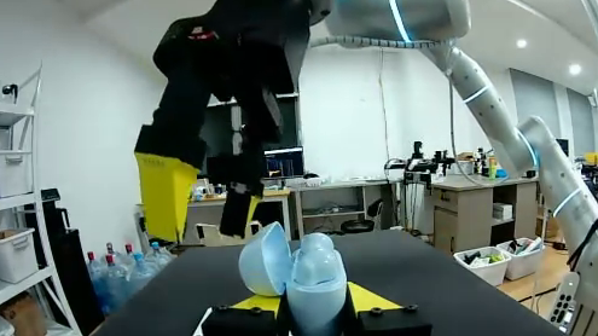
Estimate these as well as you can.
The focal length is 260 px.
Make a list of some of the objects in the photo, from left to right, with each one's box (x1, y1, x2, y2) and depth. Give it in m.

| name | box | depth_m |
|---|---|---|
| clear plastic bottle | [105, 254, 130, 311] | 1.244 |
| clear plastic bottle | [129, 253, 157, 294] | 1.351 |
| clear plastic bottle | [145, 242, 173, 272] | 1.549 |
| white storage bin | [454, 247, 511, 286] | 1.335 |

